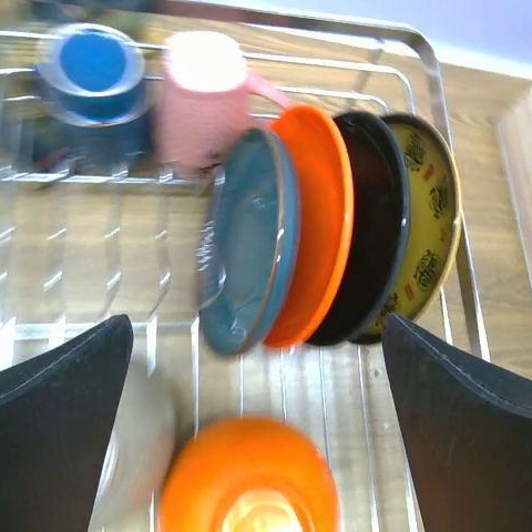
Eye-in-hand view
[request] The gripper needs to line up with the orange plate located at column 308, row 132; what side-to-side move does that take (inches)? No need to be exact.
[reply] The off-center distance of the orange plate located at column 308, row 132 from the gripper centerline is 1 in to the right.
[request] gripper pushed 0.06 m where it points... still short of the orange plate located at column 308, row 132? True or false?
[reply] True
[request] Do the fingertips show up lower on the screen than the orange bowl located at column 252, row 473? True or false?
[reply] False.
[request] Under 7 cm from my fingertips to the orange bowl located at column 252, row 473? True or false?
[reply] False
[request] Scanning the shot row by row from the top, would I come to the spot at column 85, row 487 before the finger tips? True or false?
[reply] False.
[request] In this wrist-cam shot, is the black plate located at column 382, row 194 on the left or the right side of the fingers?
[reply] The black plate located at column 382, row 194 lies to the gripper's right.
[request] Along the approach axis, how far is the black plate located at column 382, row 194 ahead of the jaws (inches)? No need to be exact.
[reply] Only counting the approach direction, the black plate located at column 382, row 194 is forward of the fingertip plane by 4 in.
